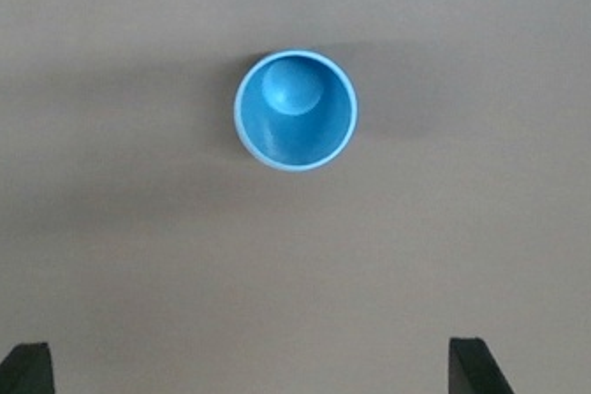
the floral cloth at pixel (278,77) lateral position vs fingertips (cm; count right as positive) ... Not found
end effector lateral offset to the cup at pixel (296,109) (cm; count right as positive) ... 1.4
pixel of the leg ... Not visible
